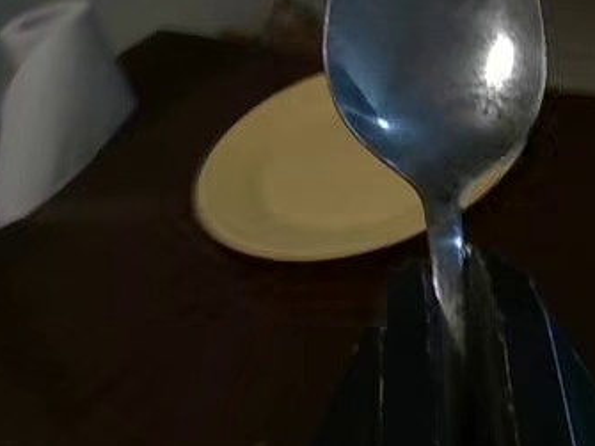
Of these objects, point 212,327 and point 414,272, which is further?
point 212,327

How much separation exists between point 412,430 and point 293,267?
351 millimetres

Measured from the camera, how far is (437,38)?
0.115 meters

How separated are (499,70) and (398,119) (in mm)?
18

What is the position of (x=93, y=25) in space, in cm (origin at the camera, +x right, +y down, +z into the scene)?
(-15.9, -15.6, 59.6)

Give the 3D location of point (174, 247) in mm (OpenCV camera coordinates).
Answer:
(-78, 15, 491)

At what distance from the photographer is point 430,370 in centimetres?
8.1

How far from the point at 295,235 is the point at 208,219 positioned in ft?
0.196

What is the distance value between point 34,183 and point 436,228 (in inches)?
20.87

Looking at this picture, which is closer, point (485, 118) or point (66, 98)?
point (485, 118)

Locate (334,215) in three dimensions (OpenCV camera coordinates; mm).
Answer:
(23, -5, 438)

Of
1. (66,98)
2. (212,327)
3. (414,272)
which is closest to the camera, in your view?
(414,272)

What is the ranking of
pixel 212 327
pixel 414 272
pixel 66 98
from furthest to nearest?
pixel 66 98, pixel 212 327, pixel 414 272

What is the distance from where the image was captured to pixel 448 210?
0.114 m

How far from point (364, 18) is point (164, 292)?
0.353 meters

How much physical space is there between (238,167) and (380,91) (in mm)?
392

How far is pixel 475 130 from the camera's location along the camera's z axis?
11.3 cm

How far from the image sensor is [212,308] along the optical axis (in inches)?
16.69

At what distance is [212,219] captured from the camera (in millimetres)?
458

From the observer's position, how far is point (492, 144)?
11.4 centimetres

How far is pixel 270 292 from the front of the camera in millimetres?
415

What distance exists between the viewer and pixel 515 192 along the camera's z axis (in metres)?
0.401

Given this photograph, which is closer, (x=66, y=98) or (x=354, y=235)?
(x=354, y=235)
